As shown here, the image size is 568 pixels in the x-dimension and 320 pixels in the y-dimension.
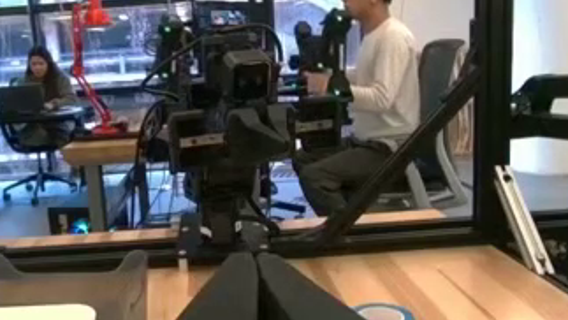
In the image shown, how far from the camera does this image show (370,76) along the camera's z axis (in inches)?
89.04

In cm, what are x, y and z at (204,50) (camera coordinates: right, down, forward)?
(-9.3, -12.7, 66.0)

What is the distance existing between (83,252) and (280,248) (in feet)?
0.915

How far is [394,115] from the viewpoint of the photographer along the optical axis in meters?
2.271

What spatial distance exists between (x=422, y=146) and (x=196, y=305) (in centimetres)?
70.7

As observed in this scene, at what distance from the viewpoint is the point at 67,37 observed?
4209 millimetres

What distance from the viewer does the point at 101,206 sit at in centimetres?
205.5

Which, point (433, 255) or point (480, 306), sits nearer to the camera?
point (480, 306)

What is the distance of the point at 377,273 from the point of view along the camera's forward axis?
2.346 feet

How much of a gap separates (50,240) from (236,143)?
440 millimetres

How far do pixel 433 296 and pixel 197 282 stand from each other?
274mm

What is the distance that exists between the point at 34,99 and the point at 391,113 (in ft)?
8.135

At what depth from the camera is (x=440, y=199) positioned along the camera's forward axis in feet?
7.876

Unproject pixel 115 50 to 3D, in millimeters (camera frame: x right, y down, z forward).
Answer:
(-1292, -841, 4248)

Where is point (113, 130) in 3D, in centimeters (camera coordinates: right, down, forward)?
(-67.1, -11.4, 217.5)

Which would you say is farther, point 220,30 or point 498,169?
point 498,169

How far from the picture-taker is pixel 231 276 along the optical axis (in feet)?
0.301

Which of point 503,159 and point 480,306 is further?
point 503,159

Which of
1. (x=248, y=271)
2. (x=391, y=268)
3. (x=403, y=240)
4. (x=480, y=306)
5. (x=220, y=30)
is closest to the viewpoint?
(x=248, y=271)

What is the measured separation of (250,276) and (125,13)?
444.1 centimetres

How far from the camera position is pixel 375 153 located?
7.740 ft

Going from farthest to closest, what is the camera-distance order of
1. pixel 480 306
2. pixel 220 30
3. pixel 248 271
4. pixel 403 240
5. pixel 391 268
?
pixel 403 240, pixel 391 268, pixel 220 30, pixel 480 306, pixel 248 271

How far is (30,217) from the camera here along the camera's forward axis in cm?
376.4
